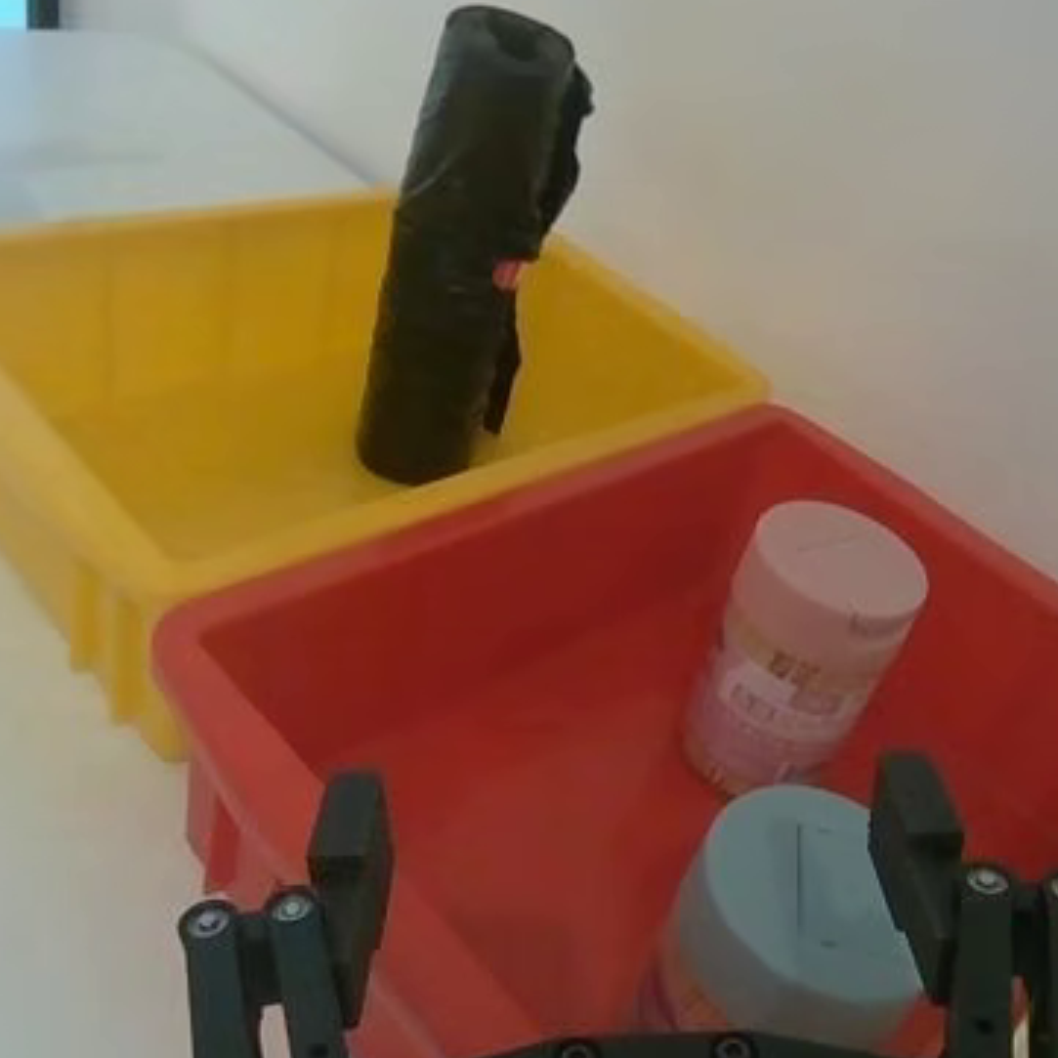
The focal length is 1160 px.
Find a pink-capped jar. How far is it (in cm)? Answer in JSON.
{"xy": [830, 587], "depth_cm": 30.0}
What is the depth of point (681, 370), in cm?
42.3
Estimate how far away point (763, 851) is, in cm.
22.2
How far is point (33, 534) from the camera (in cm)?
31.1
